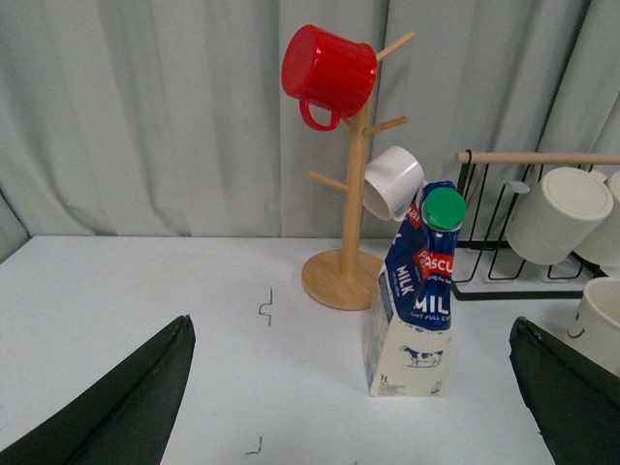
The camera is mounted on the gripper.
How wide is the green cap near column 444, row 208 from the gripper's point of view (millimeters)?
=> 30 millimeters
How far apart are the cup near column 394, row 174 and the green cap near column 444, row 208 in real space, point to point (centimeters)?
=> 18.6 centimeters
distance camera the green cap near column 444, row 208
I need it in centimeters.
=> 28.1 centimeters
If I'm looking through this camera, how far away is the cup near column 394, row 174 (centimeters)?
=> 46.0 centimeters
